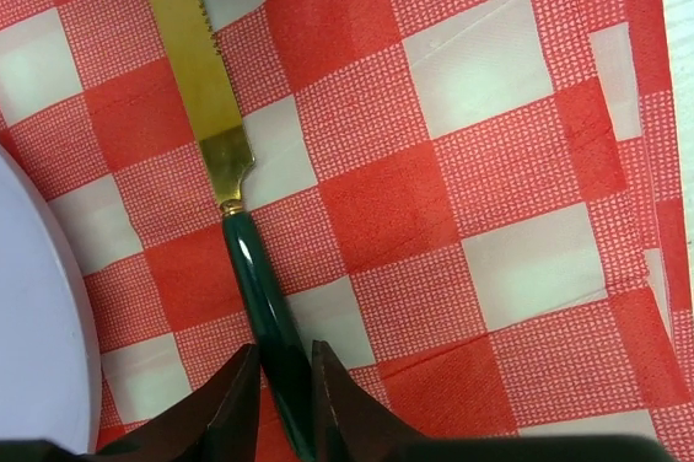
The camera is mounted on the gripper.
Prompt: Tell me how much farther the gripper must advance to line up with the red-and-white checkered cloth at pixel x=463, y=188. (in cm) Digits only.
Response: 2.4

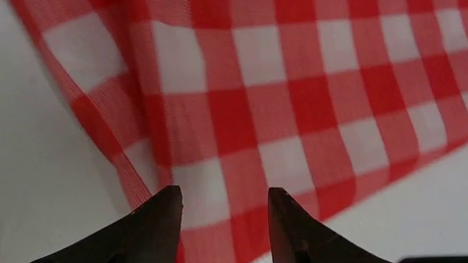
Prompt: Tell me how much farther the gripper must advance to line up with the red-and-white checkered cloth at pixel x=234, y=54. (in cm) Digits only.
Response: 8.8

